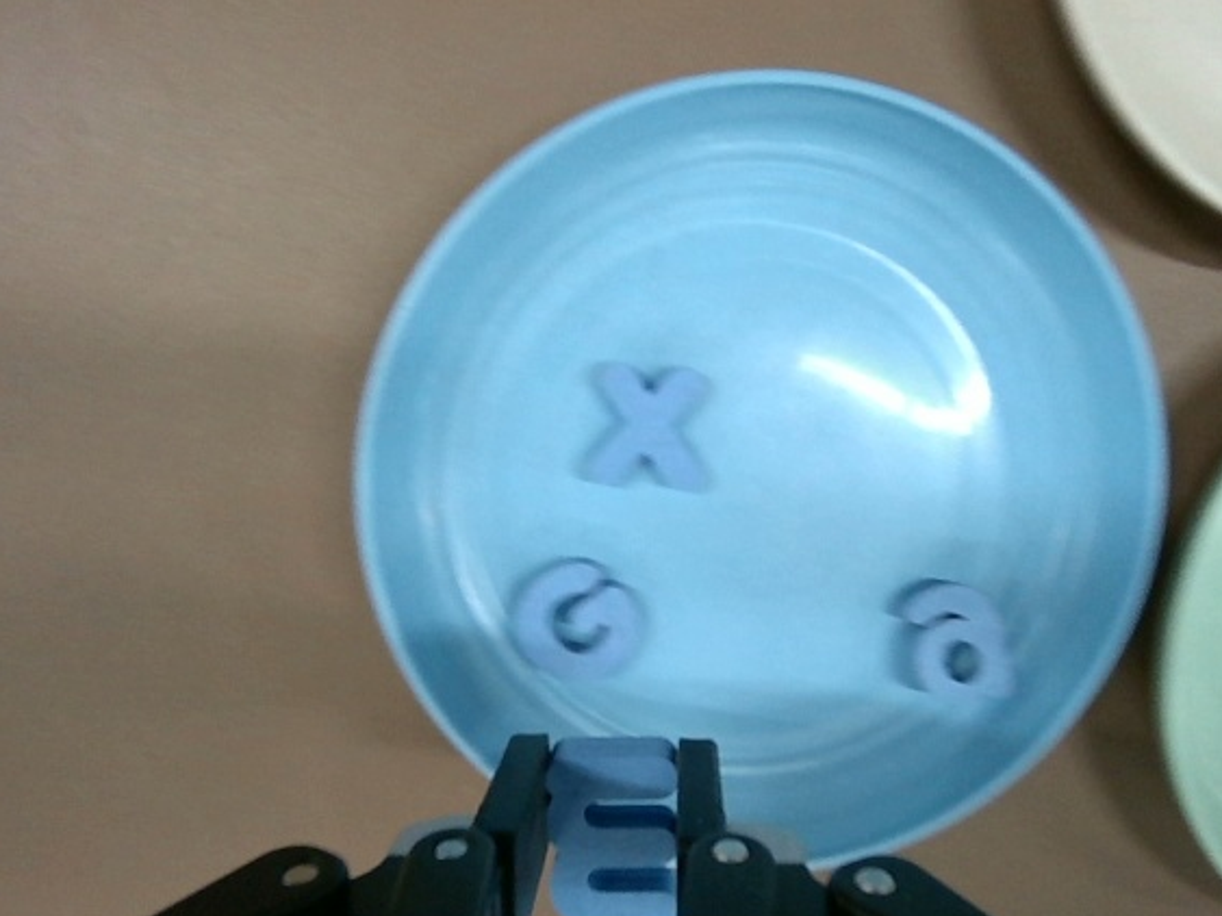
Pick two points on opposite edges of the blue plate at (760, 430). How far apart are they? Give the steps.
Real span: about 19.3 cm
Edges: (381, 344), (1154, 560)
Span in the image = sqrt((1154 - 381)^2 + (560 - 344)^2) = 803 px
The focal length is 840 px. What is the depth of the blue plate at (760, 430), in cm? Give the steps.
Depth = focal length * real span / span in the image = 840 * 19.3 / 803 = 20.2 cm
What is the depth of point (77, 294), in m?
0.213
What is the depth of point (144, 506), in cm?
22.2
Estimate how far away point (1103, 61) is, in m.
0.199
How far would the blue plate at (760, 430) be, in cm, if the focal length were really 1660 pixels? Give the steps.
Depth = focal length * real span / span in the image = 1660 * 19.3 / 803 = 39.9 cm
